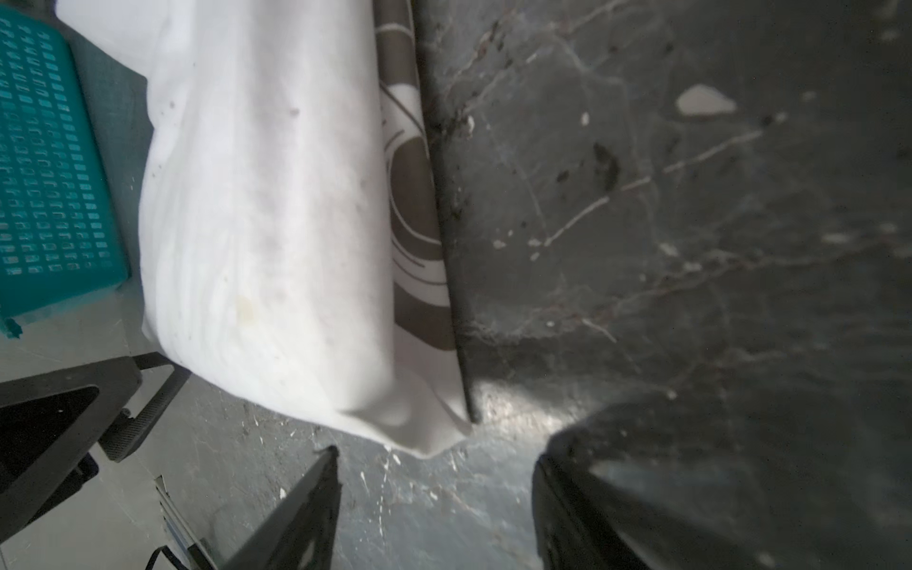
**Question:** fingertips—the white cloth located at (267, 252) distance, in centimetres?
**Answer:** 8

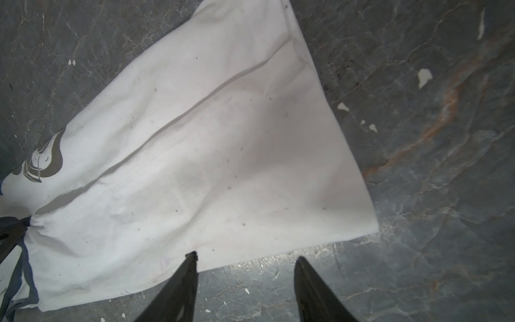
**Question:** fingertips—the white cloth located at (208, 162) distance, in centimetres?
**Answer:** 9

